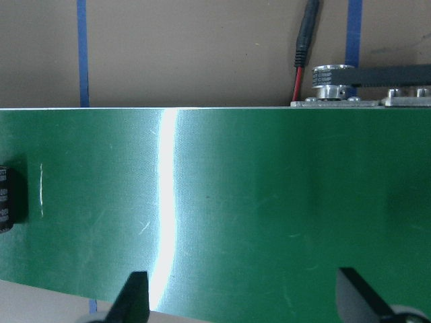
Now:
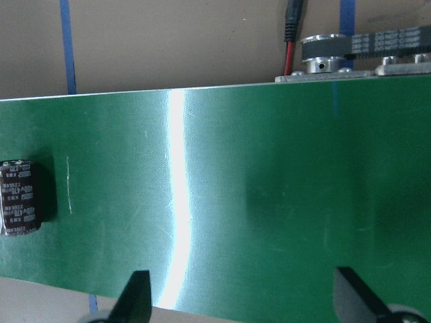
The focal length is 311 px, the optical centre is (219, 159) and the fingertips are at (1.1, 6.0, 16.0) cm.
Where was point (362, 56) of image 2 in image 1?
[368, 85]
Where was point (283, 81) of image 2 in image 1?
[298, 106]
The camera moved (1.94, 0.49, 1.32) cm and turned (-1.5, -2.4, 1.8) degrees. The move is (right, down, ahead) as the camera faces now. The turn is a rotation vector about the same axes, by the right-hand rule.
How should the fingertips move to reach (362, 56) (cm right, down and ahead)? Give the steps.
In image 1: (368, 85)
Lens distortion: small
With the camera's turn undone = (368, 85) rotated by (1.5, 2.4, -1.8) degrees = (383, 70)
Disparity in x = 383 − 362 = 21 px
Pixels from centre = 383 − 219 = 164 px
Depth = (focal length × move right − pixels from centre × move ahead) / disparity = (311 × 1.94 − 164 × 1.32) / 21 = (603.34 − 216.48) / 21 = 386.86 / 21 = 18.4 cm
Right of the camera = (x − centre x) × depth / focal length = (362 − 219) × 18.4 / 311 = 8.5 cm
Down from the camera = (y − centre y) × depth / focal length = (56 − 159) × 18.4 / 311 = -6.1 cm
From the fingertips = (right, down, depth) − fingertips = (8.5, -6.1, 18.4) − (1.1, 6.0, 16.0) = (7.4, -12.1, 2.4) cm
Would closing now pinch that exact spot? no
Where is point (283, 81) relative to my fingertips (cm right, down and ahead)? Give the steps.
In image 1: (298, 106)
Lens distortion: small
With the camera's turn undone = (298, 106) rotated by (1.5, 2.4, -1.8) degrees = (311, 94)
Disparity in x = 311 − 283 = 28 px
Pixels from centre = 311 − 219 = 92 px
Depth = (focal length × move right − pixels from centre × move ahead) / disparity = (311 × 1.94 − 92 × 1.32) / 28 = (603.34 − 121.44) / 28 = 481.9 / 28 = 17.2 cm
Right of the camera = (x − centre x) × depth / focal length = (283 − 219) × 17.2 / 311 = 3.5 cm
Down from the camera = (y − centre y) × depth / focal length = (81 − 159) × 17.2 / 311 = -4.3 cm
From the fingertips = (right, down, depth) − fingertips = (3.5, -4.3, 17.2) − (1.1, 6.0, 16.0) = (2.4, -10.3, 1.2) cm
Would closing now pinch that exact spot? no
